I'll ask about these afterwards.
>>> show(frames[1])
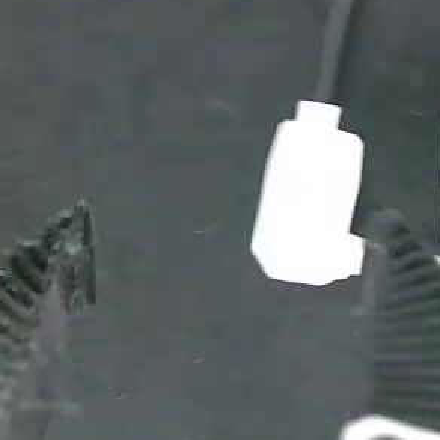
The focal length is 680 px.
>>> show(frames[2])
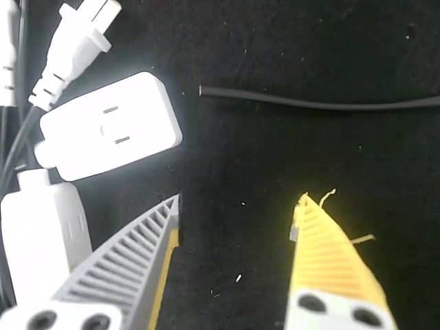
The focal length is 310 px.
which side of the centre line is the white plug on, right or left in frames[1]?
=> right
